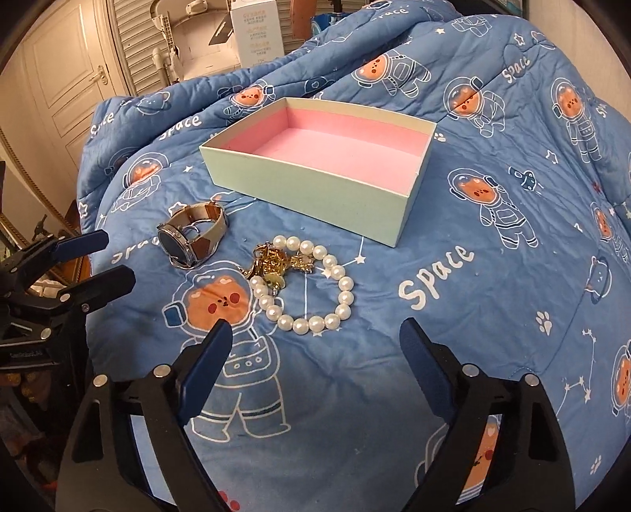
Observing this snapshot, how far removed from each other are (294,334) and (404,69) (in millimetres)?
353

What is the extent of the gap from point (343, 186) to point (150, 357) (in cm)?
17.4

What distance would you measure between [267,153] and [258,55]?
0.430m

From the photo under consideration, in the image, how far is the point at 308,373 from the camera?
124 mm

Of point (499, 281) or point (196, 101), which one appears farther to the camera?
point (196, 101)

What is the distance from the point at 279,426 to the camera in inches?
4.06

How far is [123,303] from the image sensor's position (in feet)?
0.486

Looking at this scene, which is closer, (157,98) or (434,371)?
(434,371)

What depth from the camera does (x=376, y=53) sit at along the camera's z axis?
0.300m

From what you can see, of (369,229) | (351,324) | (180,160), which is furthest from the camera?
(180,160)

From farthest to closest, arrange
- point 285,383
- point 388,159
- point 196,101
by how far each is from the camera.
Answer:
point 196,101 > point 388,159 > point 285,383

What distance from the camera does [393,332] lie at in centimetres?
13.6

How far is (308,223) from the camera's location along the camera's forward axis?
19.6 centimetres

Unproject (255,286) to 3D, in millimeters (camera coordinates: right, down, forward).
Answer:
(-40, 22, 159)

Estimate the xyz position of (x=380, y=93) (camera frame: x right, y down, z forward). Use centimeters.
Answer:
(9.7, -23.7, 29.1)

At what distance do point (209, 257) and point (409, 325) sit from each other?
0.500ft

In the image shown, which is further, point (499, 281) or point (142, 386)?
point (499, 281)

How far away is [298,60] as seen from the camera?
0.292 metres

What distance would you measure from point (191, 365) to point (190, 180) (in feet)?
0.768

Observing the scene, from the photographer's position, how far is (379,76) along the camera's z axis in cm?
27.1

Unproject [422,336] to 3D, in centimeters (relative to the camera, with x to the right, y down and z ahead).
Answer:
(4.4, 3.4, 8.8)

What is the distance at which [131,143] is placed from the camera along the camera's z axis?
10.51 inches
